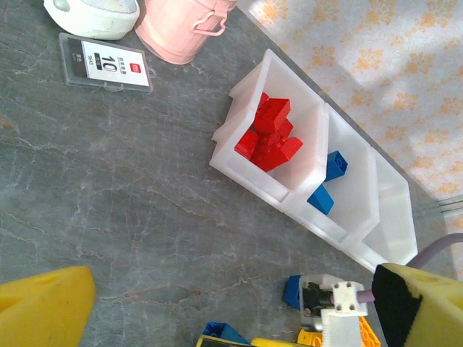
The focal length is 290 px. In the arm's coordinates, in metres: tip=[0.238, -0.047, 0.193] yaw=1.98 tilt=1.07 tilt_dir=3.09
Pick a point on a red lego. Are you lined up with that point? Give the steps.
Red lego: pixel (270, 117)
Where the gripper would land if it went straight down: (88, 297)
Error right in the picture ≈ 0.175 m
Error up in the picture ≈ 0.226 m
Picture right, in the arm's axes = (cos(yaw), sin(yaw)) = (cos(1.98), sin(1.98)) = (-0.398, 0.917)
Picture up, in the arm's axes = (-sin(yaw), cos(yaw)) = (-0.917, -0.398)
Move = error right * picture right + error up * picture up = 0.175 * (-0.398, 0.917) + 0.226 * (-0.917, -0.398) = (-0.277, 0.071) m
Target = tip + move = (0.238, -0.047) + (-0.277, 0.071) = (-0.039, 0.024) m
Length of the move = sqrt((-0.277)^2 + 0.071^2) = 0.286 m
Lined up (within 0.02 m)? 0.286 >= 0.02, so no
